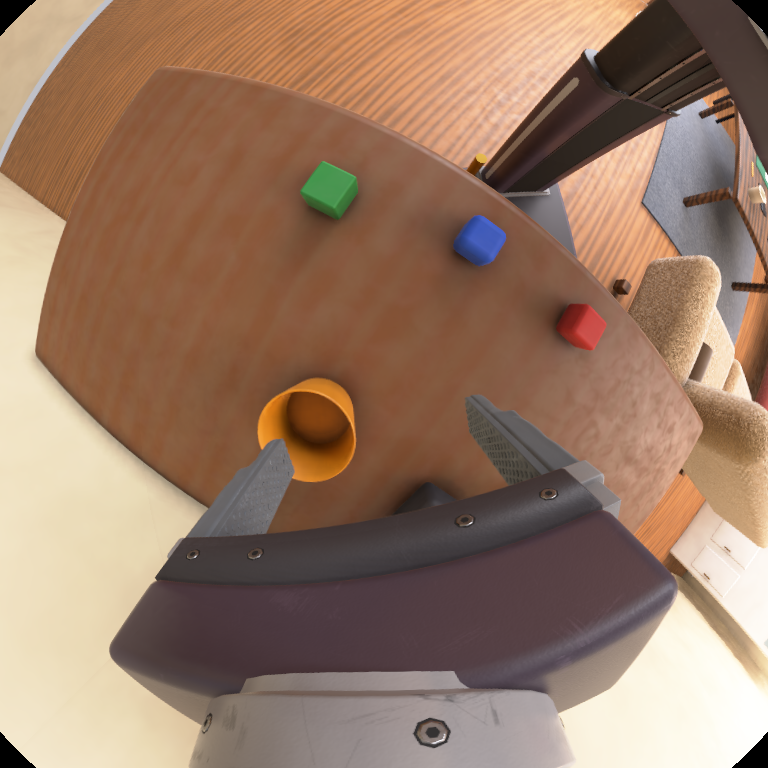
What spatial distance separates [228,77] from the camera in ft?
0.85

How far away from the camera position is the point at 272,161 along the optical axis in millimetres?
302

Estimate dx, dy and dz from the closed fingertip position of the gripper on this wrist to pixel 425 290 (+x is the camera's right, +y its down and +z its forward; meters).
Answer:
(0.052, -0.139, 0.165)

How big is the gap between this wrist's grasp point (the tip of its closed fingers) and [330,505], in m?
0.28

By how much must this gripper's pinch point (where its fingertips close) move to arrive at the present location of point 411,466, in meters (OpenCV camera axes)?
(0.041, 0.077, 0.217)

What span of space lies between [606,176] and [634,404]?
1465mm

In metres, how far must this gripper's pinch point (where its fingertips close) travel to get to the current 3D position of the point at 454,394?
0.22

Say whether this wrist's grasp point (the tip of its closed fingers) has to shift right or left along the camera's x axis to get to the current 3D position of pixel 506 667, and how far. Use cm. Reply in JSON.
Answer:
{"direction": "right", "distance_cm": 2.1}

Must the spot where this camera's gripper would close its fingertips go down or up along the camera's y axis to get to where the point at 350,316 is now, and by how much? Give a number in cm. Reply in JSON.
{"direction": "up", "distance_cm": 10.9}

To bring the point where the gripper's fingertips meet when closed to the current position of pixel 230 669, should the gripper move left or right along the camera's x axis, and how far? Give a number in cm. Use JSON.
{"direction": "left", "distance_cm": 2.1}

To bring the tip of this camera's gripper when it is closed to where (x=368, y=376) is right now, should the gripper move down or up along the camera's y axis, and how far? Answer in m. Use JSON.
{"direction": "up", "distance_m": 0.040}

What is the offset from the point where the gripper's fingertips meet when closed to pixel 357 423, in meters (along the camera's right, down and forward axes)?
(-0.028, 0.017, 0.201)

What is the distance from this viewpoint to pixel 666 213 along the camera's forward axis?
1.06m

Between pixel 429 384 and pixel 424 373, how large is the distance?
15 mm

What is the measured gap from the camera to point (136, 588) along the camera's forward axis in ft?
0.74

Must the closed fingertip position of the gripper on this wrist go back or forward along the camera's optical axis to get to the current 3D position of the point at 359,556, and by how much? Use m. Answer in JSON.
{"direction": "back", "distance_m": 0.124}

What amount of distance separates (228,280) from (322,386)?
18.4 cm

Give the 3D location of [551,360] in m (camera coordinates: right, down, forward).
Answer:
(0.221, -0.031, 0.370)

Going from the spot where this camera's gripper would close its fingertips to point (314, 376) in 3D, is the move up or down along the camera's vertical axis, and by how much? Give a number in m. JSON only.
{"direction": "up", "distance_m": 0.041}

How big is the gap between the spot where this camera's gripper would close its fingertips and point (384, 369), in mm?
192
